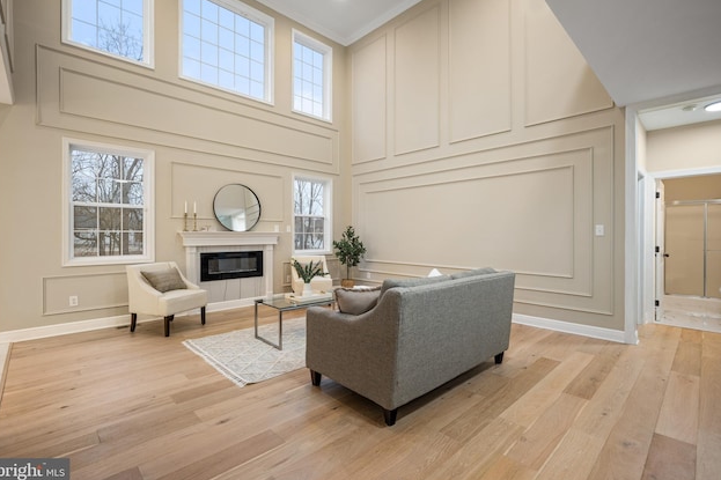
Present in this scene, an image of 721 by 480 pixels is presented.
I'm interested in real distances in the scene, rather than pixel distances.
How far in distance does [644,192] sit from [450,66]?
311cm

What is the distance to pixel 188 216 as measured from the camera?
4.80m

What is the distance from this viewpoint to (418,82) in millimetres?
5604

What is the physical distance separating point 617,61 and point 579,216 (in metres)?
1.74

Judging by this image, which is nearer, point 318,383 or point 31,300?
point 318,383

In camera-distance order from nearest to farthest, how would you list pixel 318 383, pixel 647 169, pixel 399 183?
pixel 318 383
pixel 647 169
pixel 399 183

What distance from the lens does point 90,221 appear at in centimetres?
417

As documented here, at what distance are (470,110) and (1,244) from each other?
5.82 meters

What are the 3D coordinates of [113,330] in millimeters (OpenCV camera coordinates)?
(-2924, 1069, 4058)

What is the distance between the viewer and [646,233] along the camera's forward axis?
430 cm

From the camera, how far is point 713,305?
203 inches

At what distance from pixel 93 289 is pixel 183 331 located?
47.4 inches

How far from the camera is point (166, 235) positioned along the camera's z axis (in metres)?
4.62

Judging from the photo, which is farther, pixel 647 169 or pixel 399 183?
pixel 399 183

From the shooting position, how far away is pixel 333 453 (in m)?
1.79

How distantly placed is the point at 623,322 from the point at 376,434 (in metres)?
3.20

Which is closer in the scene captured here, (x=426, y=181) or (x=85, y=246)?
(x=85, y=246)

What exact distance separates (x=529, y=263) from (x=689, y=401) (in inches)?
87.0

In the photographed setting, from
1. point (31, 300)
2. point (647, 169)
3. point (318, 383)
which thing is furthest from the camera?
point (647, 169)

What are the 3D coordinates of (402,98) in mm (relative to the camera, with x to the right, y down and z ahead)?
(714, -2422, 5843)

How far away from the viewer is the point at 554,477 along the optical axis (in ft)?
5.35

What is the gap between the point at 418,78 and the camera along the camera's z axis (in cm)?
560

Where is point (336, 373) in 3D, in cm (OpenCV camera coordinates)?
(-17, 92, 237)
